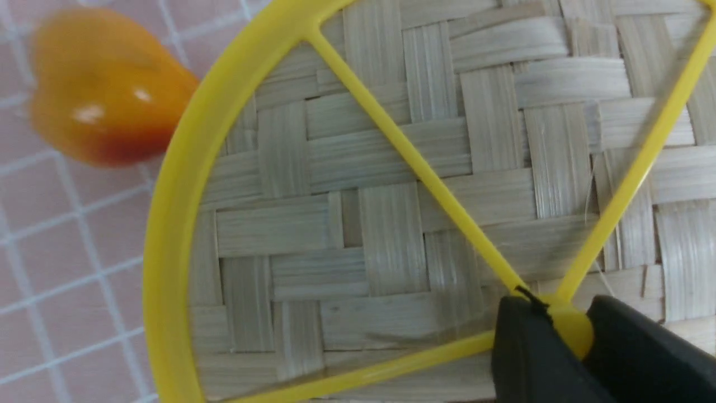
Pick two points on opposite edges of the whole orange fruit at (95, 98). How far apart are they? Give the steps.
Real size ≈ 8.0 cm
Edges: (68, 156), (133, 22)
Size in the image = √((133 - 68)² + (156 - 22)²) = 149 px
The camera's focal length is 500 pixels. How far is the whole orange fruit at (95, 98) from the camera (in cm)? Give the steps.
Depth = focal length × real size / size in the image = 500 × 8.0 / 149 = 26.8 cm
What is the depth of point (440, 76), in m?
0.136
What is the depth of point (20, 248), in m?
0.312
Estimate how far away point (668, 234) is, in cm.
12.6
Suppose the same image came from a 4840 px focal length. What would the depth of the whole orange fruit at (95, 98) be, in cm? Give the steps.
Depth = focal length × real size / size in the image = 4840 × 8.0 / 149 = 259.9 cm
